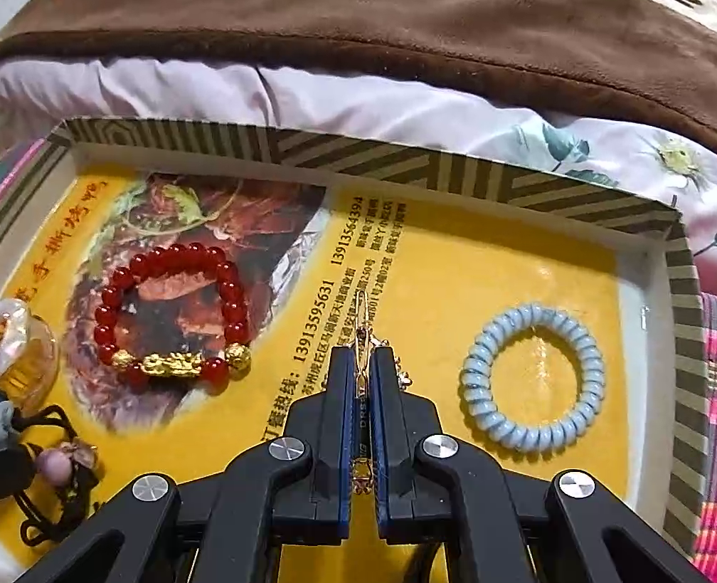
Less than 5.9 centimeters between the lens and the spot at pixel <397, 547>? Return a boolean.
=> False
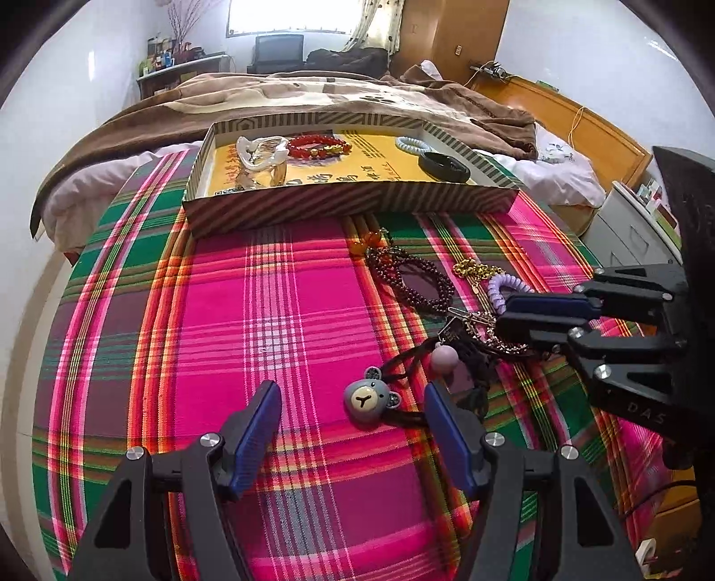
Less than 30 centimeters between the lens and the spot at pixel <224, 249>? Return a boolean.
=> True
